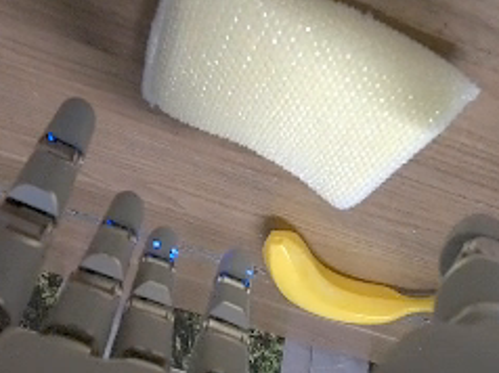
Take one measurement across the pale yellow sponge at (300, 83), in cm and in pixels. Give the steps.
Physical size ≈ 10.2 cm
Opposite edges: (160, 2), (418, 151)
Apparent size = √((418 − 160)² + (151 − 2)²) = 298 px
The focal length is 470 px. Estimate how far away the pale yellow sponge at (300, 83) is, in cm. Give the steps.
Distance = focal length × physical size ÷ apparent size = 470 × 10.2 ÷ 298 = 16.1 cm
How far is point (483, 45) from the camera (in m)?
0.15
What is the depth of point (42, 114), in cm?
25.2
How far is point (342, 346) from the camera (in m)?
0.67
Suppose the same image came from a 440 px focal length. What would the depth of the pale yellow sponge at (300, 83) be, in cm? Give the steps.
Distance = focal length × physical size ÷ apparent size = 440 × 10.2 ÷ 298 = 15.1 cm
